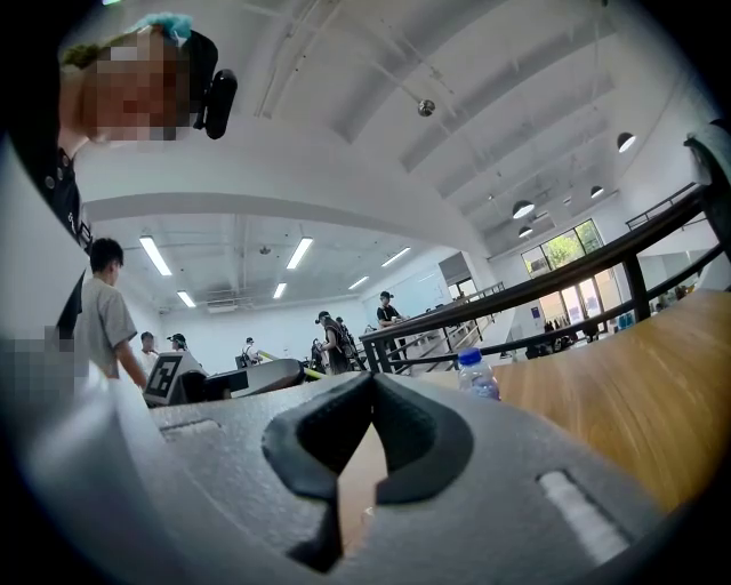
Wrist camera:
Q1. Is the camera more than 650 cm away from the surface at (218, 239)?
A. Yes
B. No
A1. B

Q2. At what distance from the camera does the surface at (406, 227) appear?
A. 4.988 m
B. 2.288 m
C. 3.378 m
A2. B

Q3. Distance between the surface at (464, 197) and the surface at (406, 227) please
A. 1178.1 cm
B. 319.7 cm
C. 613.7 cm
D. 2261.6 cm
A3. B

